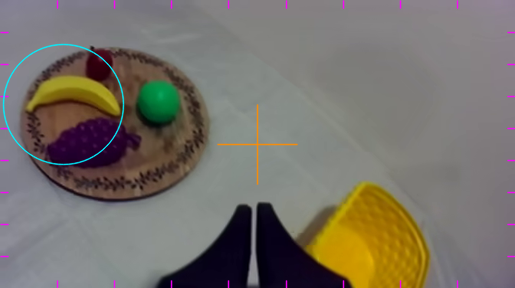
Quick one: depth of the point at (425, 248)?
From where the picture was taken, the point at (425, 248) is about 39.5 cm away.
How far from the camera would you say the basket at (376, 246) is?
The distance between the camera and the basket at (376, 246) comes out to 44.8 cm.
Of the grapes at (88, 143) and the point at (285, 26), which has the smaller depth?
Of the grapes at (88, 143) and the point at (285, 26), nearest the camera position is the grapes at (88, 143).
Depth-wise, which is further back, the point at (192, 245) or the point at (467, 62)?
Comparing how far the point at (192, 245) and the point at (467, 62) are from the camera, the farther is the point at (467, 62).
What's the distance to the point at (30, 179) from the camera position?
In camera coordinates, the point at (30, 179) has a depth of 29.3 cm.
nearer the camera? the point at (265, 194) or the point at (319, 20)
Looking at the point at (265, 194) and the point at (319, 20), the camera sits closer to the point at (265, 194).
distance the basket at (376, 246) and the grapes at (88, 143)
The Euclidean distance from the basket at (376, 246) to the grapes at (88, 143) measures 45.5 cm.
